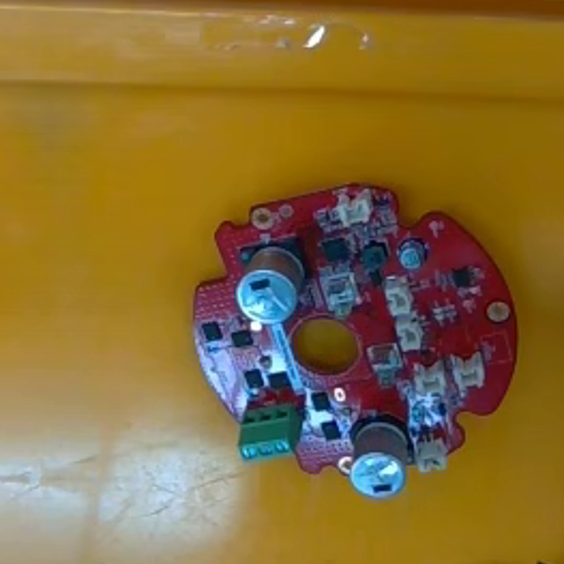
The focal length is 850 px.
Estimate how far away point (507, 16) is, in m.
0.159
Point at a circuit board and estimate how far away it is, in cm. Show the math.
Location: (429, 324)
Edge pixels: (194, 329), (515, 329)
Size in the image = 515 - 194 = 321 px
Real size ≈ 9.1 cm
Depth = focal length · real size / size in the image = 850 · 9.1 / 321 = 24.1 cm
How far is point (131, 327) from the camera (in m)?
0.244
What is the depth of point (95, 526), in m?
0.267
